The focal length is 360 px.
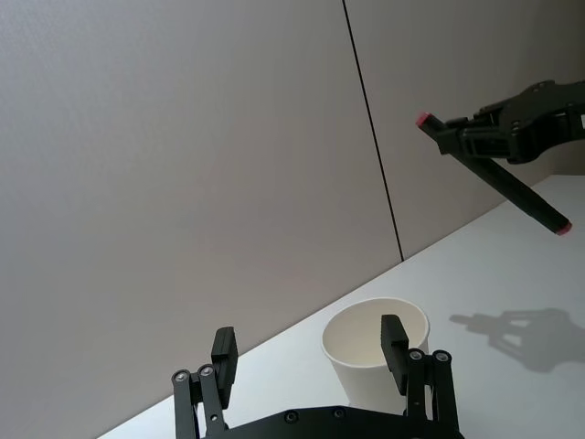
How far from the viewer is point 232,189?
1.496 feet

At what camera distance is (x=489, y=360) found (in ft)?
1.20

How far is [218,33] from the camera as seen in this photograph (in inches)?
16.57

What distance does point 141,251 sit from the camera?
416mm

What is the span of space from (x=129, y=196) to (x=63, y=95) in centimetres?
11.8

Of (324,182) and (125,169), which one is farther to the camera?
(324,182)

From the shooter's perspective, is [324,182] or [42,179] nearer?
[42,179]

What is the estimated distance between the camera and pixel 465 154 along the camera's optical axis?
0.28m

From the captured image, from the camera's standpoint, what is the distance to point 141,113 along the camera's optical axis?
39.6cm

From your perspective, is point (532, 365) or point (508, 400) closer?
point (508, 400)

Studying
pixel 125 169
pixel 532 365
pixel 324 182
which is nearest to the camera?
pixel 532 365

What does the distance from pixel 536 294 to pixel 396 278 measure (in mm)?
187

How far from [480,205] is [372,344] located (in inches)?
18.28

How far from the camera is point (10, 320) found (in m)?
0.37

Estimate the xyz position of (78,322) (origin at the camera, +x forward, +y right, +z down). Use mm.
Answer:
(395, -239, 120)

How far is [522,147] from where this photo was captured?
23.5cm

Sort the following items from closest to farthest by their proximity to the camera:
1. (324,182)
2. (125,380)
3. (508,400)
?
(508,400)
(125,380)
(324,182)

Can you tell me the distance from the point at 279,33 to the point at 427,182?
0.34m

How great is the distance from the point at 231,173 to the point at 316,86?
16.8 centimetres

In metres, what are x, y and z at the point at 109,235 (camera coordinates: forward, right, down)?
(0.398, -0.205, 0.024)

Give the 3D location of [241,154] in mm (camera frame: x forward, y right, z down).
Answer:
(454, -66, -76)

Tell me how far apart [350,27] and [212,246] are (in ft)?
1.16

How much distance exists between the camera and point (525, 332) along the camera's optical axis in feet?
1.27
